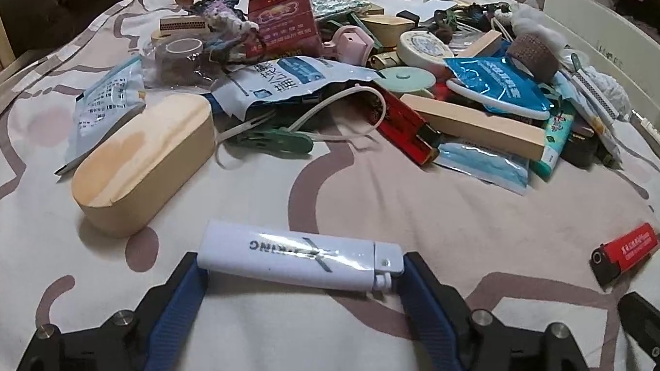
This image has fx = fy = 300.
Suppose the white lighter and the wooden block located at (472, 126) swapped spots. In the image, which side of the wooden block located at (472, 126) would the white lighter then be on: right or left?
Right.
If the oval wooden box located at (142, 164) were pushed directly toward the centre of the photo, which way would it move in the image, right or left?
Right.
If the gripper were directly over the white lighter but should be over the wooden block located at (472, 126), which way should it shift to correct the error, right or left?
Right.
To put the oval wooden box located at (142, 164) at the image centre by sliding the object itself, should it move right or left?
Right.
